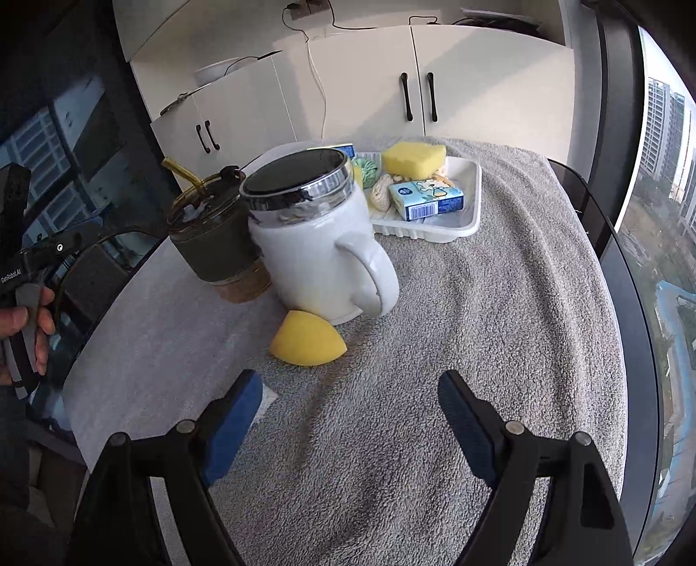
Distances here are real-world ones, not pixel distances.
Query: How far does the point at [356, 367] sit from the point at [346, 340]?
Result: Estimated: 2.7 cm.
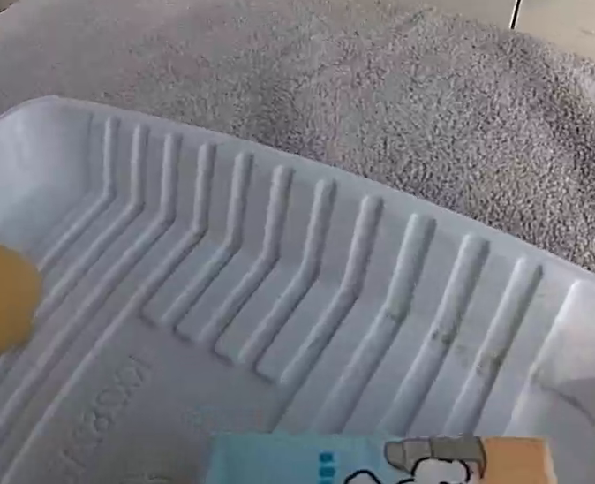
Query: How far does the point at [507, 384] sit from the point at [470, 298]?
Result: Estimated: 2.6 cm.
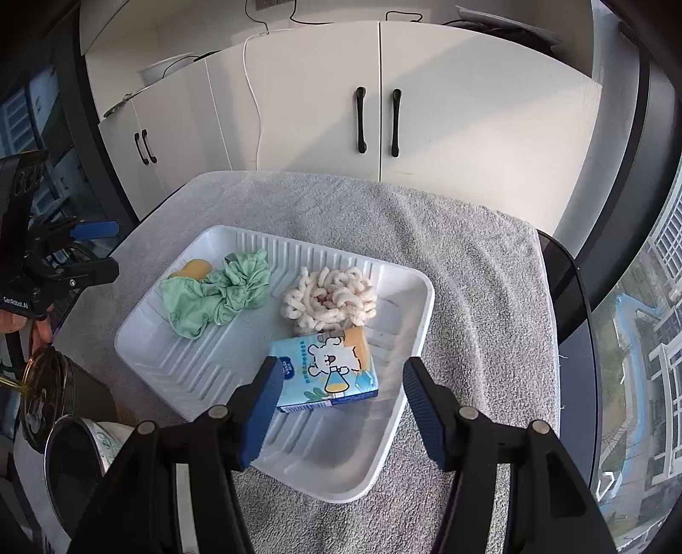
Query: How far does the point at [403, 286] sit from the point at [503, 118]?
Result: Estimated: 34.7 cm.
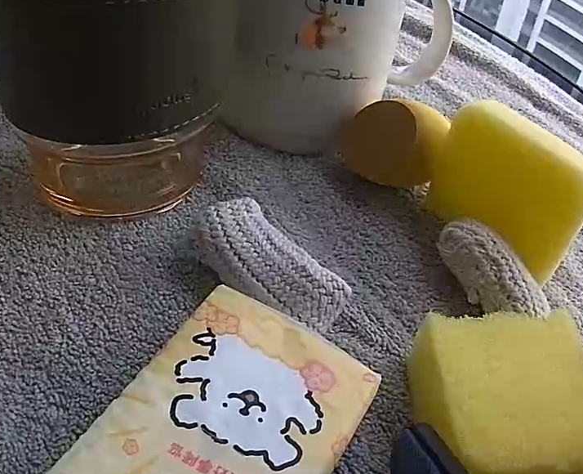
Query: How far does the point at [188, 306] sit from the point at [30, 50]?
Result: Estimated: 9.4 cm.
